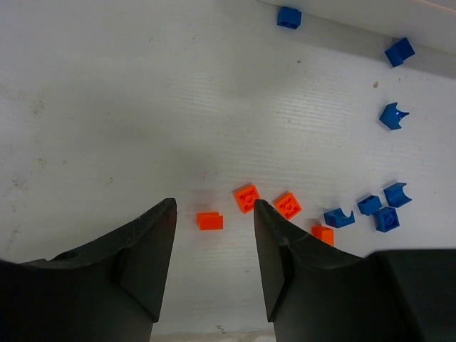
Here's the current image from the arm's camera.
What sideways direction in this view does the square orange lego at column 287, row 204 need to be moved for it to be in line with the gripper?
Left
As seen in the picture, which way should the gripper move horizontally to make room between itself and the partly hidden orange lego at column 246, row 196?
Left
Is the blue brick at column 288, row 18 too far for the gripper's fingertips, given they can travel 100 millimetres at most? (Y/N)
Y
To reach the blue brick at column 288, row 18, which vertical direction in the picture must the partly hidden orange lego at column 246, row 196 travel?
Up
